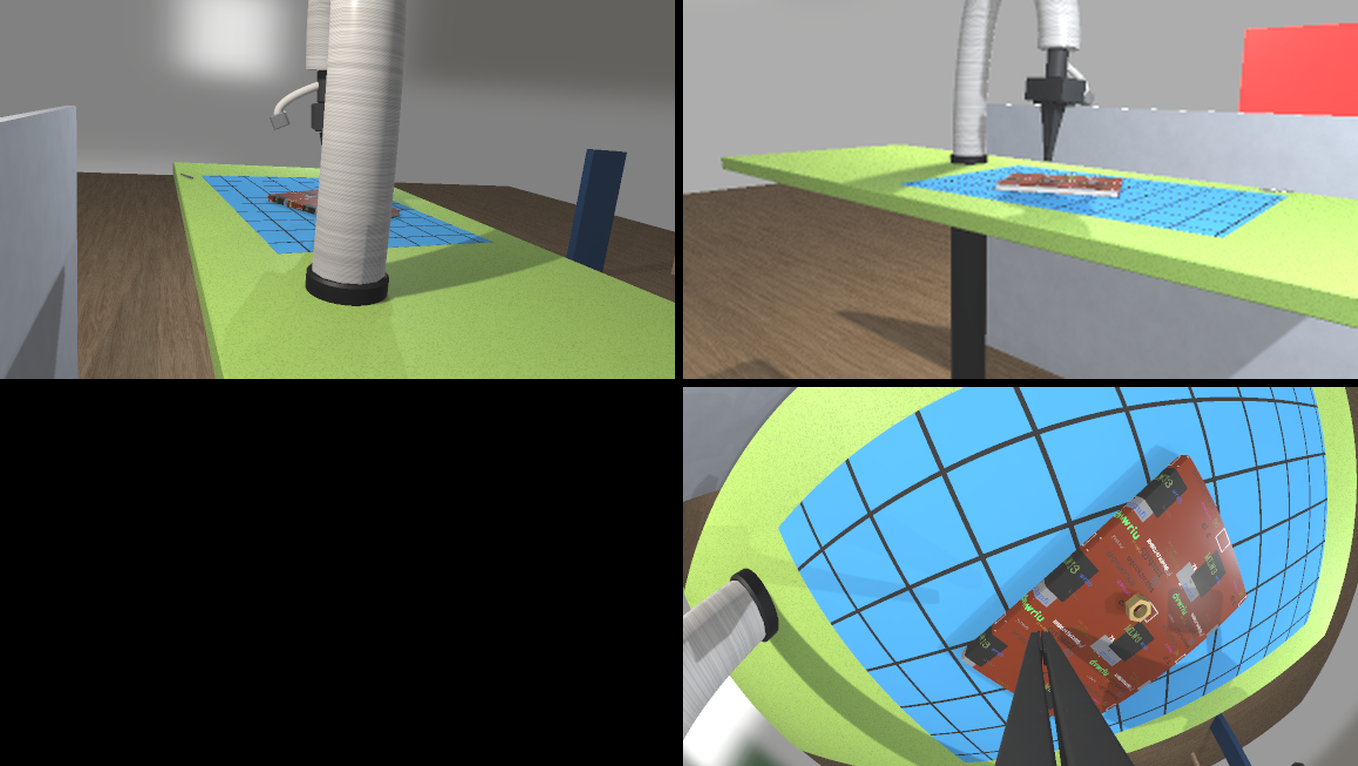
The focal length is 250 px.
(1) Measure the straight-line distance from the point at column 1180, row 690 to the book at column 1113, row 567. In centimeters, please.
Solution: 19.8
(2) between the point at column 872, row 756 and the book at column 1113, row 567 which is further from camera
Solution: point at column 872, row 756
(3) Say how far the point at column 964, row 731 is from the nut at column 1138, row 612. In centimeters, please.
Solution: 22.7
(4) Find the distance between the point at column 912, row 398 and the point at column 996, row 603. In centimeters, please.
Solution: 14.9
(5) Distance, the point at column 872, row 756 to the point at column 1218, row 664? In centimeters, please.
Solution: 54.6
(6) Would you say the point at column 964, row 731 is behind the nut at column 1138, row 612, depth-wise, from the camera's view?
Solution: yes
(7) Could you check if the point at column 912, row 398 is closer to the camera than 8.4 cm?
Solution: no
